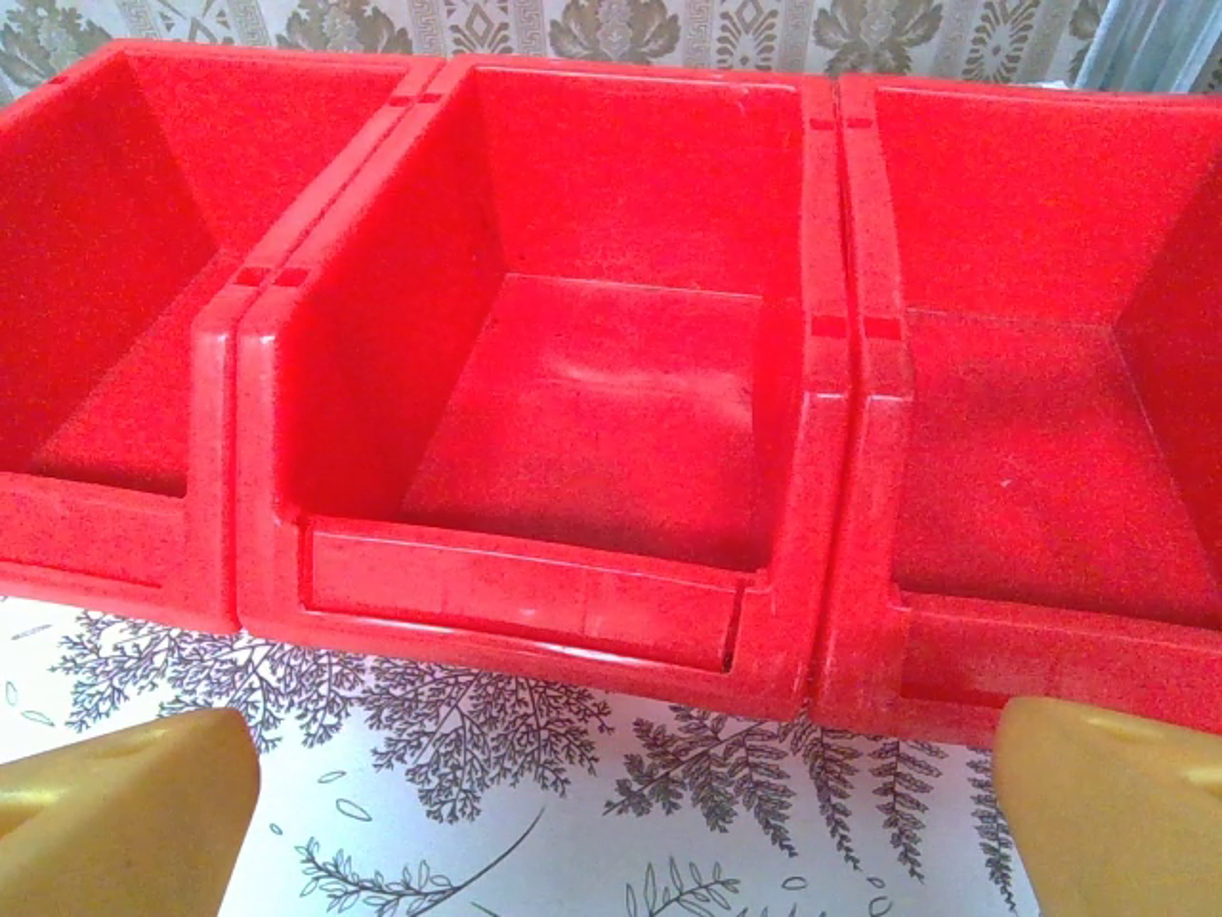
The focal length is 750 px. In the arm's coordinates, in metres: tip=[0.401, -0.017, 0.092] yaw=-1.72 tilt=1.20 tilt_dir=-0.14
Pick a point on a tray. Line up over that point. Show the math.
Tray: at (554, 593)
Spot straight below the gripper: (632, 899)
Offset right in the picture ≈ -0.014 m
Offset up in the picture ≈ 0.043 m
Picture right, in the arm's axes = (cos(yaw), sin(yaw)) = (cos(-1.72), sin(-1.72)) = (-0.149, -0.989)
Picture up, in the arm's axes = (-sin(yaw), cos(yaw)) = (0.989, -0.149)
Move = offset right * picture right + offset up * picture up = -0.014 * (-0.149, -0.989) + 0.043 * (0.989, -0.149) = (0.045, 0.007) m
New position = tip + move = (0.401, -0.017) + (0.045, 0.007) = (0.446, -0.010) m
Distance to move = sqrt(0.045^2 + 0.007^2) = 0.046 m
Lined up to begin with (within 0.02 m)? 0.046 >= 0.02, so no
